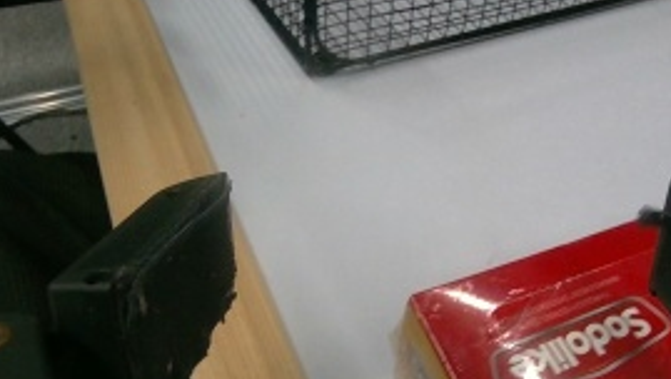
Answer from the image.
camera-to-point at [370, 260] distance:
22.0 cm.
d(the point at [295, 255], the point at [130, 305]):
15.8 cm.
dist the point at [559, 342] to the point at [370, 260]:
9.5 cm.
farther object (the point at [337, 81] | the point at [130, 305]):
The point at [337, 81].
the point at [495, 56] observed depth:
32.4 cm.
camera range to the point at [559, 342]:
13.7 cm.
